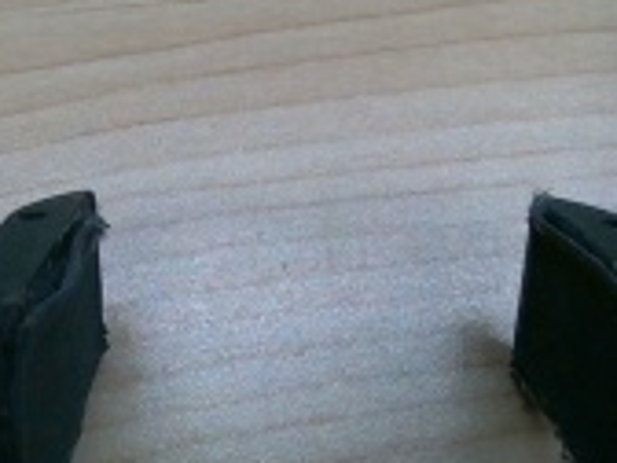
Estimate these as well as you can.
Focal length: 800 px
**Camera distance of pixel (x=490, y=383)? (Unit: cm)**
11.1 cm

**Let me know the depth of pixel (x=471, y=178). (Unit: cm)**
12.6 cm

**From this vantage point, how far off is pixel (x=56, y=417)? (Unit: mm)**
76 mm

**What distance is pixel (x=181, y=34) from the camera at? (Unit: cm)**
13.5 cm

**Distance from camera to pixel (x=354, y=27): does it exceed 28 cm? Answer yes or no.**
No

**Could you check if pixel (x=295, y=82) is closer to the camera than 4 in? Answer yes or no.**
No

